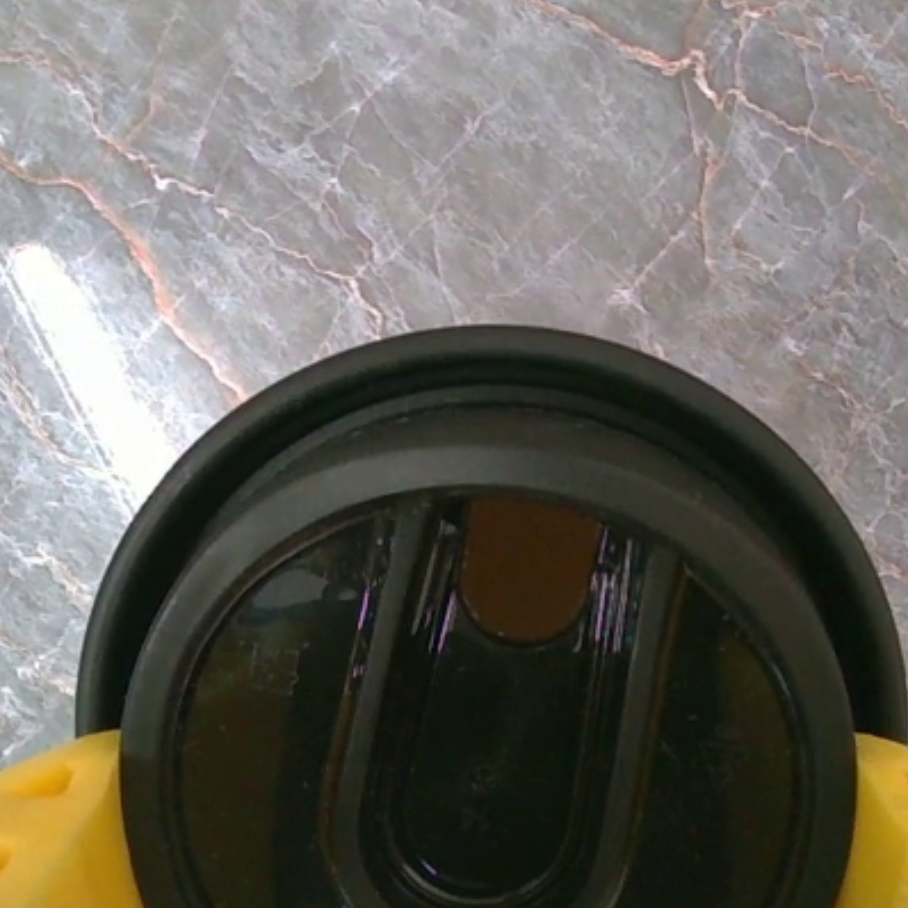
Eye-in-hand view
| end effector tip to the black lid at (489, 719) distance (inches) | 0.4 |
